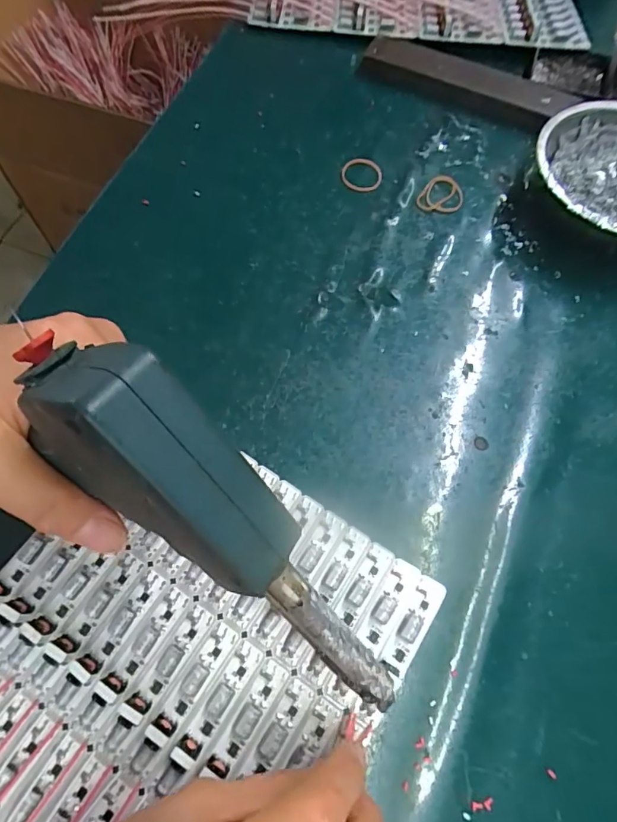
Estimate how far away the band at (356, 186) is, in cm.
35.3
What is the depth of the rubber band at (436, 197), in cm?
34.9
